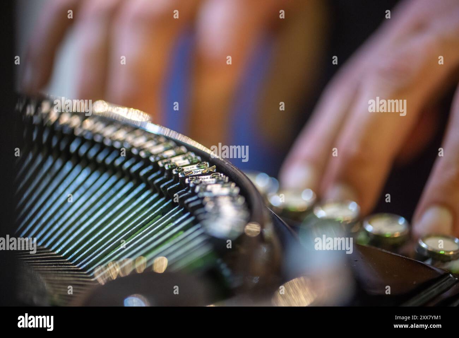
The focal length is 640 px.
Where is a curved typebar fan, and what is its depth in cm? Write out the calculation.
Position in the image: (133, 208)
Edge pixels: (18, 173), (280, 254)
Size in the image = √((280 − 18)² + (254 − 173)²) = 274 px
True size ≈ 7.3 cm
Depth = focal length × true size ÷ size in the image = 640 × 7.3 ÷ 274 = 17.1 cm
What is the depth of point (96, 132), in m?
0.19
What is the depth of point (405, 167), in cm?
28.2
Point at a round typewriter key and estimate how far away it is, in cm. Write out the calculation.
Position in the image: (292, 203)
Edge pixels: (269, 203), (315, 202)
Size in the image = √((315 − 269)² + (203 − 202)²) = 46 px
True size ≈ 1.5 cm
Depth = focal length × true size ÷ size in the image = 640 × 1.5 ÷ 46 = 20.9 cm
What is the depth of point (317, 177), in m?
0.27
